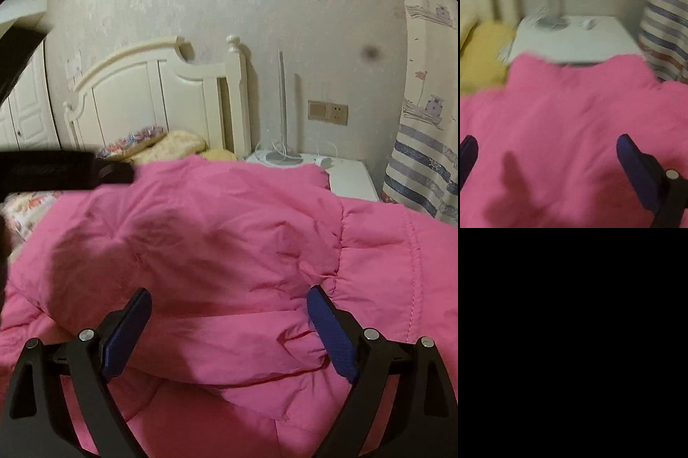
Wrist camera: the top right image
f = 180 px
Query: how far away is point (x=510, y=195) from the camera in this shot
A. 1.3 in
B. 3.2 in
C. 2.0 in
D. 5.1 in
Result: D
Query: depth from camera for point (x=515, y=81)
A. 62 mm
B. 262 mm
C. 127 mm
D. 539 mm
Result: B
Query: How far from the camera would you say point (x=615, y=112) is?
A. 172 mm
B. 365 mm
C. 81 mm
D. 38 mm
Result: A
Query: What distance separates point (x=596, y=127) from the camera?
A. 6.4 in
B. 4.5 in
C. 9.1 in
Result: A
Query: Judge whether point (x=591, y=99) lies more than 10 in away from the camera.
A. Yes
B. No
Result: B
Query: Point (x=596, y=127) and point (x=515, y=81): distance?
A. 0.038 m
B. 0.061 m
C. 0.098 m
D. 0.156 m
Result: D
